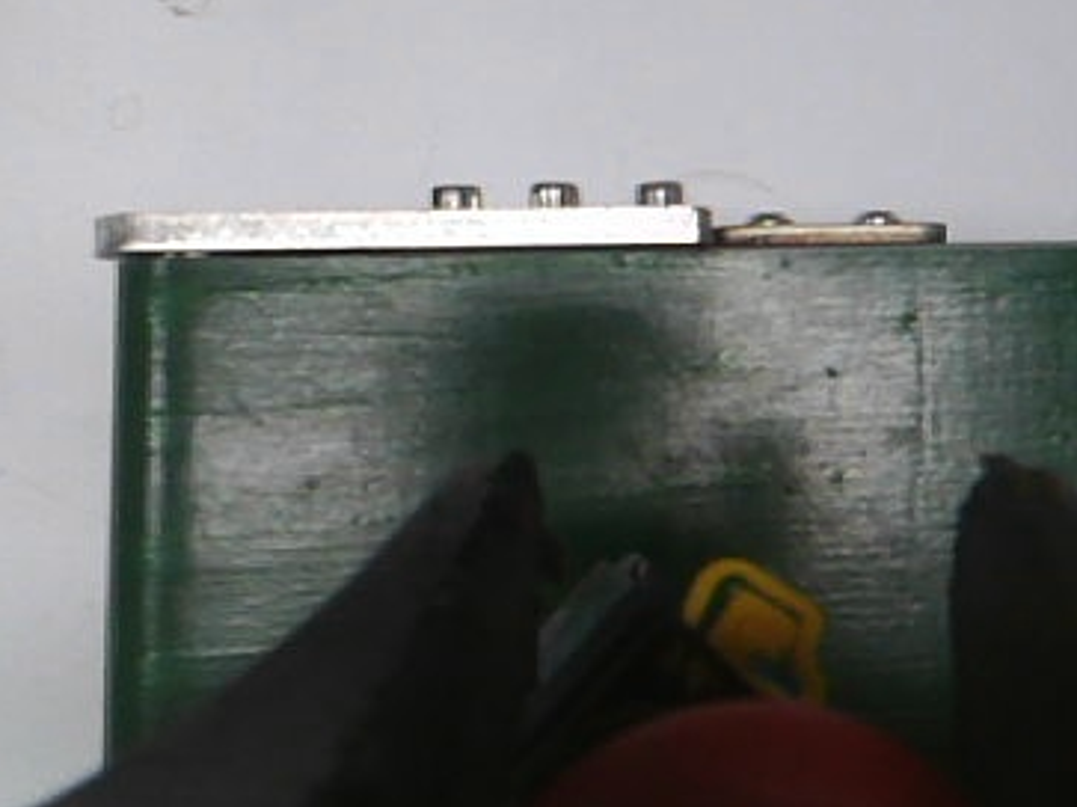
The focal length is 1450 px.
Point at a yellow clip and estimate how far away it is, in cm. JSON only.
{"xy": [758, 621], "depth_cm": 19.2}
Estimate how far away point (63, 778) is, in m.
0.244
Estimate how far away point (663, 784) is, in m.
0.109
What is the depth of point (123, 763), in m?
0.077
